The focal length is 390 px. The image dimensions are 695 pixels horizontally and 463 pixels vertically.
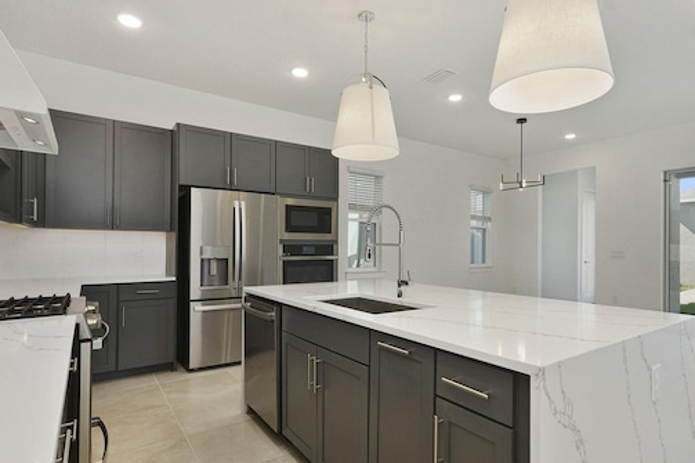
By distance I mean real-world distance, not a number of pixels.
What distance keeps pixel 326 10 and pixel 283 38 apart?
0.54m

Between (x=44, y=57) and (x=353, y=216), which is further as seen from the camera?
(x=353, y=216)

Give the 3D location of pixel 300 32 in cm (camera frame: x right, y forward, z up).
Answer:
(-35, 314, 153)

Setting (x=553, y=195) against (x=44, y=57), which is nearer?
(x=44, y=57)

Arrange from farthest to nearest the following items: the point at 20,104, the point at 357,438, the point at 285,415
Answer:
the point at 285,415 > the point at 357,438 > the point at 20,104

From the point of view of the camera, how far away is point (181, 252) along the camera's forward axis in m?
4.00

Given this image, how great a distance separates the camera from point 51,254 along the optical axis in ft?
12.3

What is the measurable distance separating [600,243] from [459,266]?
2.18 m

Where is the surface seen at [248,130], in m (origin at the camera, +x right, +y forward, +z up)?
(-1.13, 4.74, 1.16)

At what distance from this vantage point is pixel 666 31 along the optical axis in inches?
112

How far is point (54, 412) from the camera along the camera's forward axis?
727mm

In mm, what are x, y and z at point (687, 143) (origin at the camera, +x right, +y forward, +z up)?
(4498, 4883, 1166)

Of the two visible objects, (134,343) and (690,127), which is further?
(690,127)

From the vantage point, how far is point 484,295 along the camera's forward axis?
2379 mm

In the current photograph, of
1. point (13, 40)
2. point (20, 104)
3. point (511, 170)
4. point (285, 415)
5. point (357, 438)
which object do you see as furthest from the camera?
point (511, 170)

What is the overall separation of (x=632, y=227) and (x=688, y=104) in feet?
5.95

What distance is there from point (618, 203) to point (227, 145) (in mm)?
5456

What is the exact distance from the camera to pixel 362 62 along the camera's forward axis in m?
3.61

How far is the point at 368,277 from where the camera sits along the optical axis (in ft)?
18.2

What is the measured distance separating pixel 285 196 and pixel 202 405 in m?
2.27

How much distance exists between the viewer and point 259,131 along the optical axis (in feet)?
15.8

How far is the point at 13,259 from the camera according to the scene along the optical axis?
3.59m

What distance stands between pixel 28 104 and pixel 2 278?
3.24 meters
